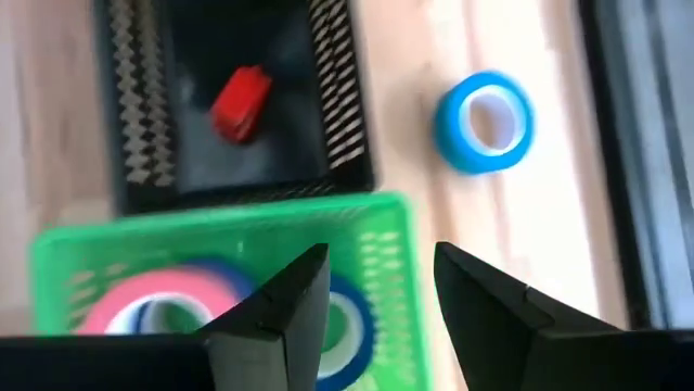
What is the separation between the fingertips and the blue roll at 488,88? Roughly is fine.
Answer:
Around 15 centimetres to the blue roll at 488,88.
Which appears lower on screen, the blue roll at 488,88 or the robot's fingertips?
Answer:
The robot's fingertips are lower in the photo.
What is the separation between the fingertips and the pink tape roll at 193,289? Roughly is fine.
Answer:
Around 9 centimetres to the pink tape roll at 193,289.
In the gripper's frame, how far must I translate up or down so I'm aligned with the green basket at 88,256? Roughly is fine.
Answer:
The up/down offset of the green basket at 88,256 from the tool axis, in the gripper's own frame, is 2 centimetres down.
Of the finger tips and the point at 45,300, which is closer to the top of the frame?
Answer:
The finger tips are nearer the top of the frame than the point at 45,300.
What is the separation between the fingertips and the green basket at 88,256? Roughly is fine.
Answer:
Around 13 centimetres to the green basket.
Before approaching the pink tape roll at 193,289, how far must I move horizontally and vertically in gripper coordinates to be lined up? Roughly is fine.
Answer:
The in-plane displacement from the gripper axis to the pink tape roll at 193,289 amounts to 8 centimetres to the left and 3 centimetres down.
